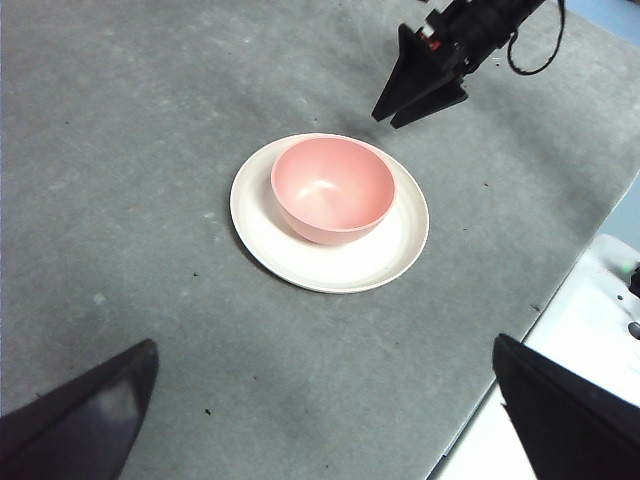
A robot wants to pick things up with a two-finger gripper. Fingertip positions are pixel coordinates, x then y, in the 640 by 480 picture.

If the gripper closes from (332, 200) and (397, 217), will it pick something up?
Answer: Yes

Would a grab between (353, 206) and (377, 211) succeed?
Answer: No

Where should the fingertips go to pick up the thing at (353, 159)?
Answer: [[248, 181], [303, 203]]

